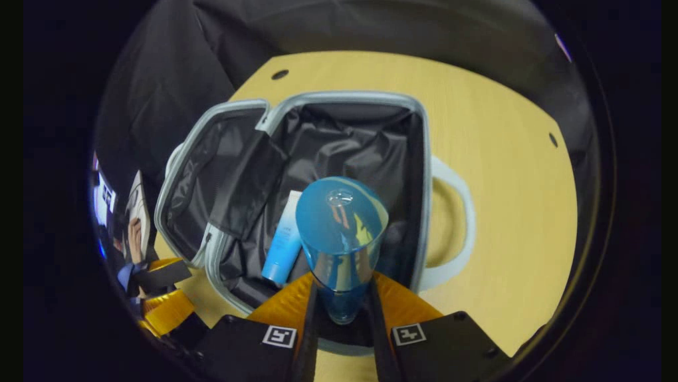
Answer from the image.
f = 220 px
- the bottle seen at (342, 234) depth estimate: 7.4 centimetres.
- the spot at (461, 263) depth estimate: 22.5 centimetres.
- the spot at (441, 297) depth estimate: 21.3 centimetres.
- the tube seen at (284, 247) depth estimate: 24.0 centimetres.
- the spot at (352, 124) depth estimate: 30.7 centimetres.
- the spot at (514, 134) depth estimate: 28.0 centimetres.
